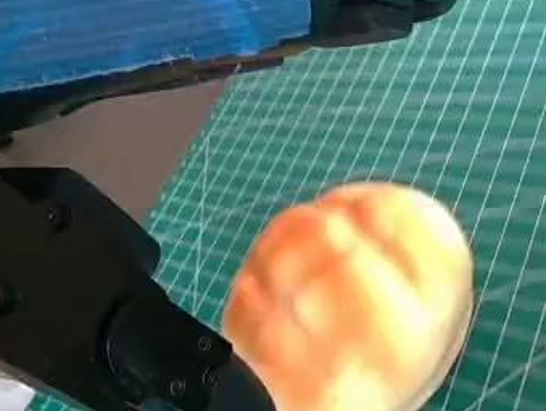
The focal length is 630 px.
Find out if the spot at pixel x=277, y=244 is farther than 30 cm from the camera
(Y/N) N.
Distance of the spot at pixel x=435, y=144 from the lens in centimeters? About 24.4 cm.
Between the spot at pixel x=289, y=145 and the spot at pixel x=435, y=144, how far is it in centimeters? About 6.9 cm.
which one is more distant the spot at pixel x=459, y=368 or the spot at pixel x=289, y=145 The spot at pixel x=289, y=145.
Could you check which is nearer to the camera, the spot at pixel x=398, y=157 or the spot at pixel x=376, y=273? The spot at pixel x=376, y=273.
